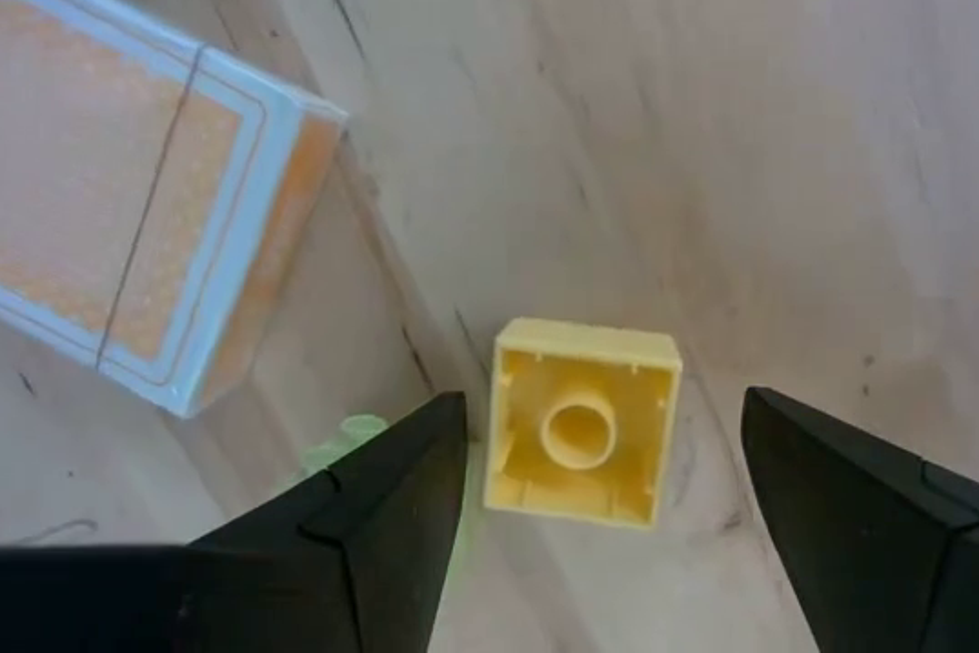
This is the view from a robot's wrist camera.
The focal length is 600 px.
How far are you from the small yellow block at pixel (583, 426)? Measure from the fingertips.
about 0.8 centimetres
